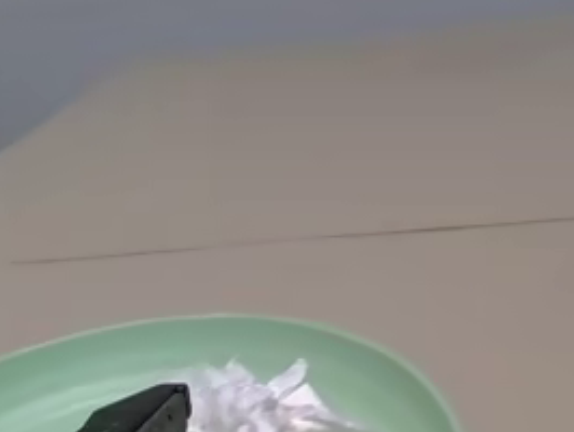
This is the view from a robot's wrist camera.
Q1. Guess how far the spot at pixel (223, 204) is from the lens. [meters]
A1. 0.510

Q2. Determine the distance from the spot at pixel (26, 182) to the spot at pixel (288, 417). [meters]
A2. 0.473

Q3. how far away is the spot at pixel (553, 288) from the spot at pixel (39, 195)
[meters]
A3. 0.372

Q4. Can you tell how far the spot at pixel (221, 355) is from the camera? [meters]
A4. 0.281

Q5. Which object has the greater depth, the spot at pixel (288, 417) or the spot at pixel (39, 195)?
A5. spot at pixel (39, 195)

